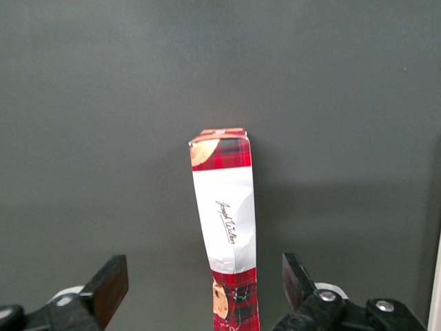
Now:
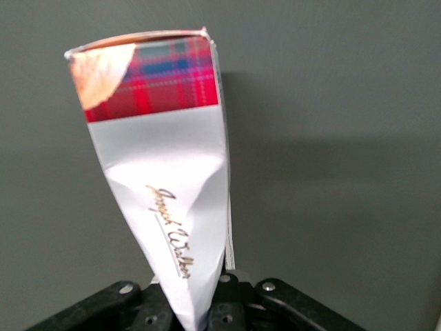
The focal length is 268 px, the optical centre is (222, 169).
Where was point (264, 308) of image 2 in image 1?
on the gripper
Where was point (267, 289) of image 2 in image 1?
on the gripper
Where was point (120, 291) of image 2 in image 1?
on the gripper
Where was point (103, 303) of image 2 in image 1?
on the gripper
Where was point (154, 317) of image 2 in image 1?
on the gripper
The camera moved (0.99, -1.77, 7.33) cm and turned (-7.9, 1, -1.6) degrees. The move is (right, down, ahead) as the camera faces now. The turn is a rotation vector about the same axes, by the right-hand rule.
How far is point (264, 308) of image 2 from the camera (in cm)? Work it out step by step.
In image 1: it moves with the camera, so can't triangulate
Estimated depth ~ 10.4 cm
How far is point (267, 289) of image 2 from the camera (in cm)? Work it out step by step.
In image 1: it moves with the camera, so can't triangulate
Estimated depth ~ 10.6 cm
